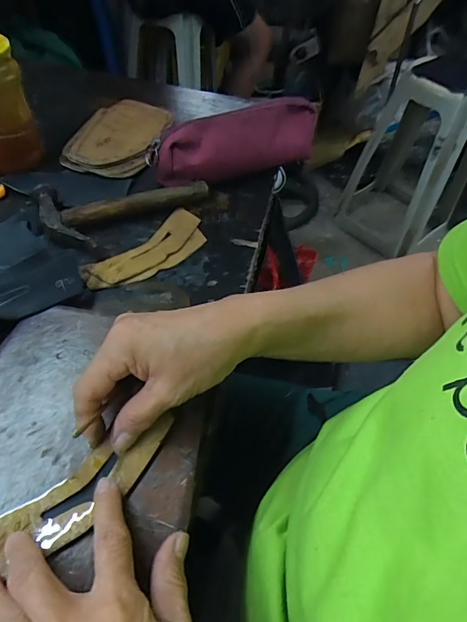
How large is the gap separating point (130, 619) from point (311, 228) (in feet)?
5.063

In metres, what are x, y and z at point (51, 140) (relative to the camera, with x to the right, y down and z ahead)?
(-0.253, -0.236, 0.581)

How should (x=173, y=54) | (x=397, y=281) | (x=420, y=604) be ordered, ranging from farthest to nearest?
1. (x=173, y=54)
2. (x=397, y=281)
3. (x=420, y=604)

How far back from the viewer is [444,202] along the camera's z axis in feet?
4.913

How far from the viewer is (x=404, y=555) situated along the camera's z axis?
0.620 feet

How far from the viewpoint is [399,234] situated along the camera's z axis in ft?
5.071

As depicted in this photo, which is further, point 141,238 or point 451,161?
point 451,161

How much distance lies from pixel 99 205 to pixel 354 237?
1250 mm

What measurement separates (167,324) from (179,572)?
0.468 feet

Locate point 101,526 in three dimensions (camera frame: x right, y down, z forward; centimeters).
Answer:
(-7.5, 12.3, 23.1)

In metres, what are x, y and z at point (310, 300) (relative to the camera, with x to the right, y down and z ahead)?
(0.056, -0.008, 0.309)

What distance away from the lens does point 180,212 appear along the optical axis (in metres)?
0.478

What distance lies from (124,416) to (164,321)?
6.9 centimetres

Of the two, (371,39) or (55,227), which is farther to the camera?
(371,39)

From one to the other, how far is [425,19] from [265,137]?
1.370 meters

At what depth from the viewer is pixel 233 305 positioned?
279mm

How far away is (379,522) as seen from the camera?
0.207 m

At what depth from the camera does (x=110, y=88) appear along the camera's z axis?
68.0cm

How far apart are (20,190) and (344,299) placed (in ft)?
1.301

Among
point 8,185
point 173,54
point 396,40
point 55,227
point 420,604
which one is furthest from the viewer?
point 173,54

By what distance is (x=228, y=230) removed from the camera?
1.558 feet

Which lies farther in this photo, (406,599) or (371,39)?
(371,39)

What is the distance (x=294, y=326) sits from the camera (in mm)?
291
